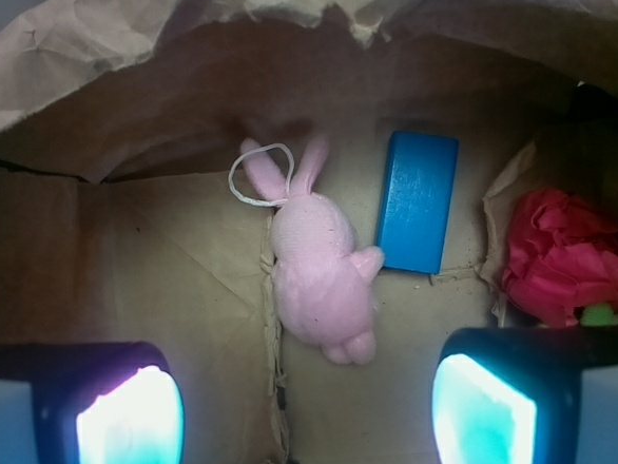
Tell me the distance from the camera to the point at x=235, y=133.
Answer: 16.6 centimeters.
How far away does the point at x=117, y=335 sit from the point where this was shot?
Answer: 17.1 centimeters.
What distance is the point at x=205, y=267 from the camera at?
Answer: 16.9 centimeters.
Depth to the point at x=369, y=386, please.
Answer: 16.0 centimeters.
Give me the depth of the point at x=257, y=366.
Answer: 16.2 centimeters.
